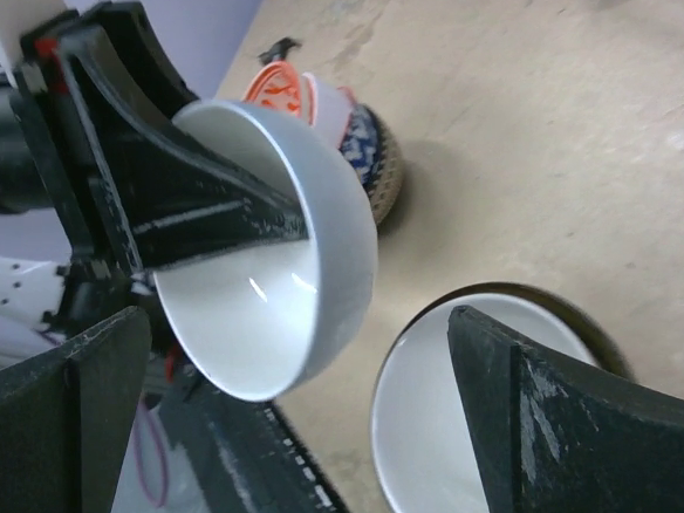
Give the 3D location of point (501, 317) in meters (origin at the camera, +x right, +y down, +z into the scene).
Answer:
(0.072, 0.028, 0.238)

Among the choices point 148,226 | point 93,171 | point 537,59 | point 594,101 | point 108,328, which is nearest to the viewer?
point 108,328

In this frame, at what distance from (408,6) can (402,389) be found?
0.366 m

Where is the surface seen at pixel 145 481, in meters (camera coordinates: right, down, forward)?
(-0.215, 0.247, 0.536)

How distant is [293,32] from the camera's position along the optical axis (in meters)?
0.627

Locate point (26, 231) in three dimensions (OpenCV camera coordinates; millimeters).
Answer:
(-473, -38, 725)

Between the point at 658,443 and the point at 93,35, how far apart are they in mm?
187

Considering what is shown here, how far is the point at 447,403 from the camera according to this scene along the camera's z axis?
27.6 cm

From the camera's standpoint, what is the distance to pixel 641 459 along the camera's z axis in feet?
0.222

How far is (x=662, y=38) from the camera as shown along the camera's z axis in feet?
0.971

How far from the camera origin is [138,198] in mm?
207

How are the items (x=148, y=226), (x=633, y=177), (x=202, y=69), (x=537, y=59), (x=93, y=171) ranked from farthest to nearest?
1. (x=202, y=69)
2. (x=537, y=59)
3. (x=633, y=177)
4. (x=148, y=226)
5. (x=93, y=171)

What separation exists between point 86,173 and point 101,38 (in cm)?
5.2

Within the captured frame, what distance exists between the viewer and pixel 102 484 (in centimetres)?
11.0

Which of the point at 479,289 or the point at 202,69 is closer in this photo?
the point at 479,289

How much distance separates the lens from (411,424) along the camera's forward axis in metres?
0.268

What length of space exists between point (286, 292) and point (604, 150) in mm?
203

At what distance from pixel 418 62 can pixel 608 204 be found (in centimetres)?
21.9

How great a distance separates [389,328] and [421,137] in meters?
0.154

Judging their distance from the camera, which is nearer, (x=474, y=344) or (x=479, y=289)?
(x=474, y=344)

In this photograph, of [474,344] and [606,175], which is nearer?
[474,344]

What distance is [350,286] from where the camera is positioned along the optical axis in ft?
0.553

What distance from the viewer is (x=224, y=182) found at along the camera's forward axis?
0.204 m
